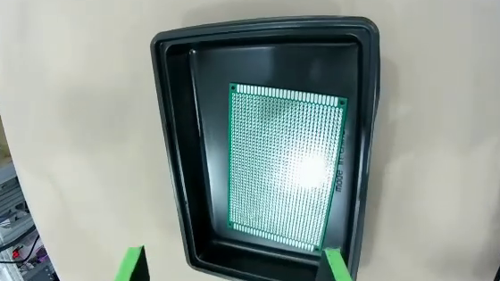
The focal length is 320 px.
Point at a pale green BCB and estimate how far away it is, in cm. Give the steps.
Pixel: (287, 168)
Edge pixels: (230, 162), (335, 174)
Apparent size = sqrt((335 - 230)^2 + (174 - 162)^2) = 106 px
Physical size: about 7.8 cm
Depth = focal length * physical size / apparent size = 320 * 7.8 / 106 = 23.5 cm
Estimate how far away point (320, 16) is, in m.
0.14
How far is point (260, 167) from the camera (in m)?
0.23
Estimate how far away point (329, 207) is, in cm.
21.7
